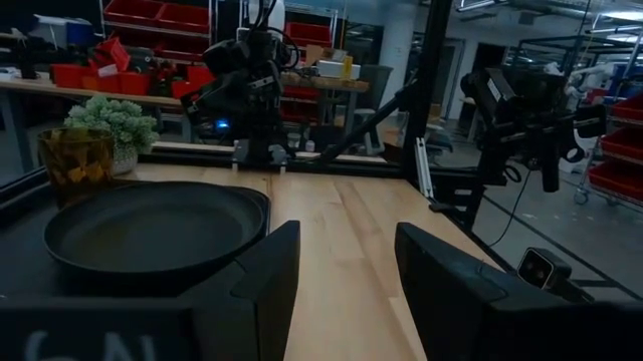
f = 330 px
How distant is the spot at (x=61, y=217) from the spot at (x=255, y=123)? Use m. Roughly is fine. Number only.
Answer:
0.41
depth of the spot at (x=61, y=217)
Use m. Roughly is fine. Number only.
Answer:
0.40
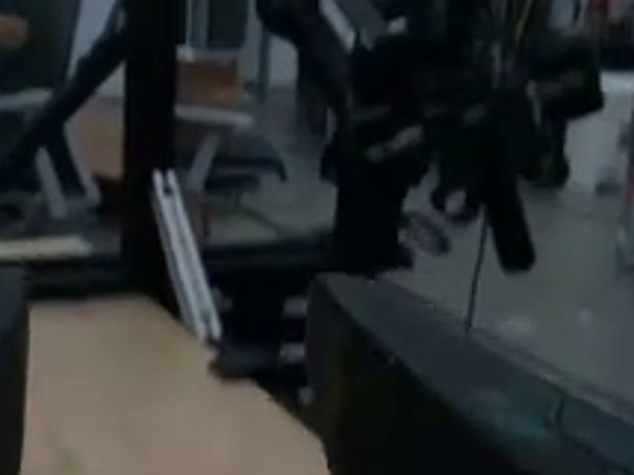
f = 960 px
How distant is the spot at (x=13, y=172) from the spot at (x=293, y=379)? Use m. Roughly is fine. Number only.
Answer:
0.29
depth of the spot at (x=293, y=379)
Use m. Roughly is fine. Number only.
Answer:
0.71
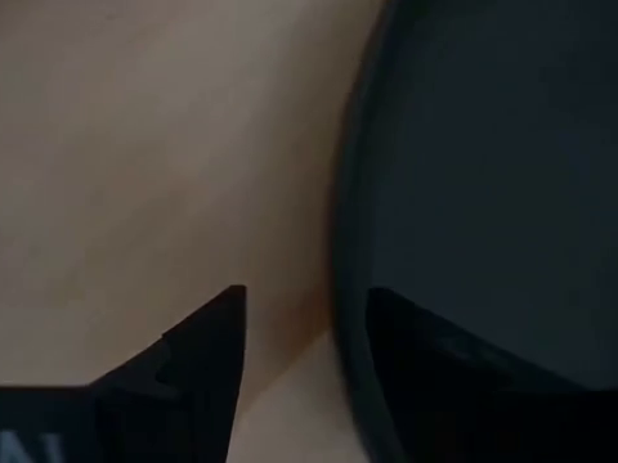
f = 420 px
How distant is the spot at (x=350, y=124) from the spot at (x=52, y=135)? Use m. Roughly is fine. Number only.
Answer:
0.08
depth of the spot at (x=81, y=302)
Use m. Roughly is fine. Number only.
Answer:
0.10
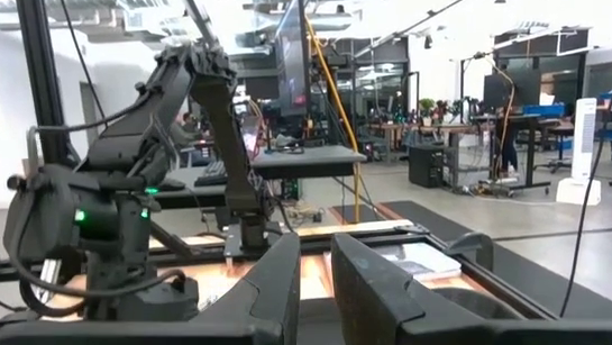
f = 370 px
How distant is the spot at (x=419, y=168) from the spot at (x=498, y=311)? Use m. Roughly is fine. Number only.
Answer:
4.39
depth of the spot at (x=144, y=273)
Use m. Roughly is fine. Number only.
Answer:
0.36
